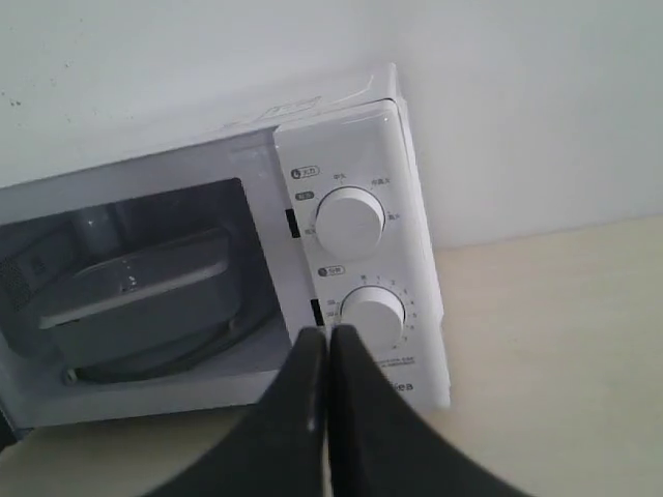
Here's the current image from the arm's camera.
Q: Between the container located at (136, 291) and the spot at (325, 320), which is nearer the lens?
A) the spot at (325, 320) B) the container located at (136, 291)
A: A
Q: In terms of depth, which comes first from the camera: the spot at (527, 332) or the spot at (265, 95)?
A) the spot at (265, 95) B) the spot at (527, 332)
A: B
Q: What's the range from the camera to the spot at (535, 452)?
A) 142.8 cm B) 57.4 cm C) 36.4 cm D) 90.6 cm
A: C
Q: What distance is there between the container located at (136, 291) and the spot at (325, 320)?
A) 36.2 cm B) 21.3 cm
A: B
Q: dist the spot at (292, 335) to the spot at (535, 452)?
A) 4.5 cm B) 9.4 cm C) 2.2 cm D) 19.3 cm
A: D
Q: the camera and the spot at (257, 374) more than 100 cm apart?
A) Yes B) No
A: B
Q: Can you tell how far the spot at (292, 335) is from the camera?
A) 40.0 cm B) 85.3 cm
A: A
